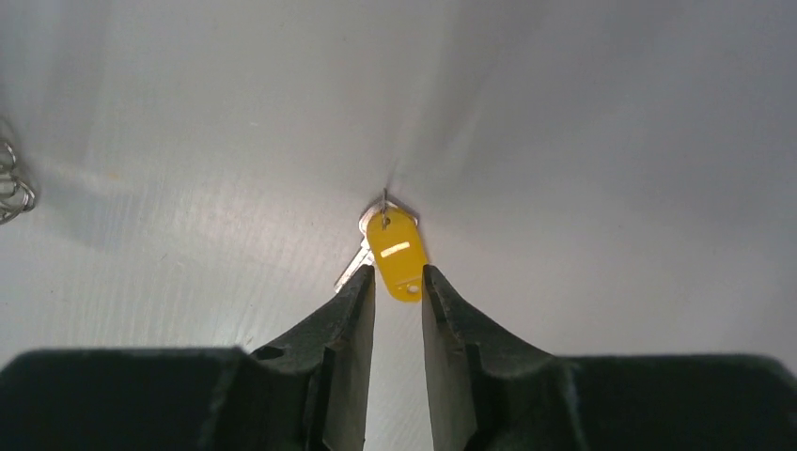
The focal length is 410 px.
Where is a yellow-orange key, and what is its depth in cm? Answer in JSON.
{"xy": [391, 234], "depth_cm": 17.5}
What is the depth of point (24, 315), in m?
0.193
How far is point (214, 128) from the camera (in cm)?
16.2
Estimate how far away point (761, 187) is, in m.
0.182
